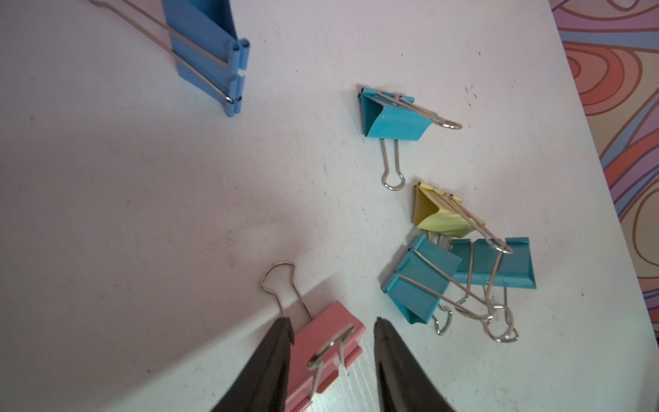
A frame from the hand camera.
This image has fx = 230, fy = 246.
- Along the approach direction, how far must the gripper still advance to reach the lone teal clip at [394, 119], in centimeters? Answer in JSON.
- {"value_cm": 10}
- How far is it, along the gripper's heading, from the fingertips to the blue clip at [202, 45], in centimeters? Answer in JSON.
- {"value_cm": 5}
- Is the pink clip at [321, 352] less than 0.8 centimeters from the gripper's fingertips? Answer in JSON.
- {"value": false}
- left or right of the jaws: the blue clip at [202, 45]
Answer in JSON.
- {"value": "left"}
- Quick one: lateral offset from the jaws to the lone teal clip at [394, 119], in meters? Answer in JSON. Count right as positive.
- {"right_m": 0.04}
